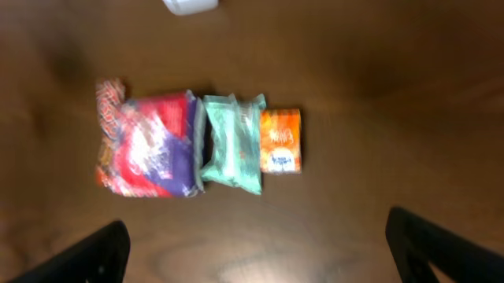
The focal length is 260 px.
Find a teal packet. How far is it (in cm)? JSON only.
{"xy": [231, 169], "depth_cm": 32.3}
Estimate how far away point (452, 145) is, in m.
0.292
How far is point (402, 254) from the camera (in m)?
0.085
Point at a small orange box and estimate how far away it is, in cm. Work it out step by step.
Pixel: (280, 121)
Endpoints: (280, 110), (280, 172)
Span in the image = 172 - 110 = 62 px
Real span ≈ 8.0 cm
Distance from the camera = focal length × real span / span in the image = 260 × 8.0 / 62 = 33.5 cm
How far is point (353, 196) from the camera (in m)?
0.311
